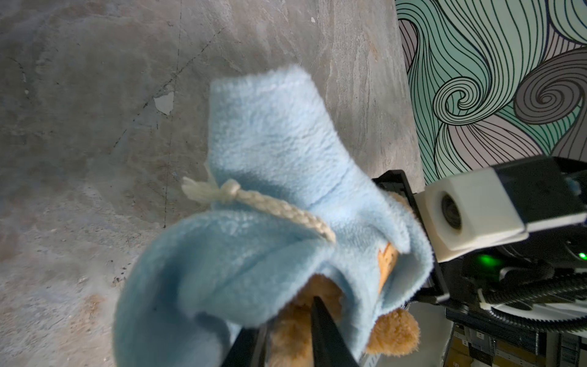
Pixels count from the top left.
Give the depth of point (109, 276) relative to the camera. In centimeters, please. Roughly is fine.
16 cm.

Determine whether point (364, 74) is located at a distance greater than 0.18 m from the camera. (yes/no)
Yes.

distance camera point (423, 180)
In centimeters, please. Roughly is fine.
About 59 cm from the camera.

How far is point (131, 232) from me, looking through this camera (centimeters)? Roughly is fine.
17 cm from the camera.

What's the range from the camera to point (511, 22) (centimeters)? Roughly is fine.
Approximately 43 cm.

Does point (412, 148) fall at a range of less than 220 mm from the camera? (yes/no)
No.

